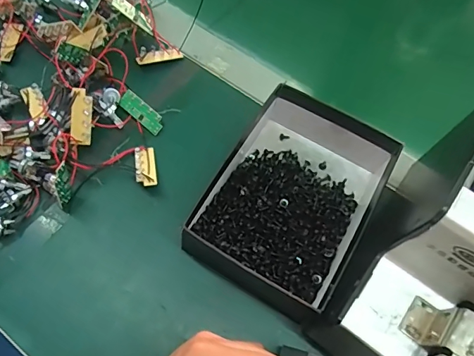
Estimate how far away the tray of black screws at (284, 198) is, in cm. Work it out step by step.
Opposite edges: (349, 115), (241, 287)
Physical size ≈ 16.8 cm
Size in the image = √((349 − 241)² + (287 − 115)²) = 203 px
Focal length ≈ 420 px
Distance from the camera = focal length × physical size / size in the image = 420 × 16.8 / 203 = 34.8 cm
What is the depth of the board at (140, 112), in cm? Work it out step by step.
Opposite edges: (122, 95), (161, 129)
Physical size ≈ 4.9 cm
Size in the image = √((161 − 122)² + (129 − 95)²) = 52 px
Distance from the camera = focal length × physical size / size in the image = 420 × 4.9 / 52 = 39.6 cm
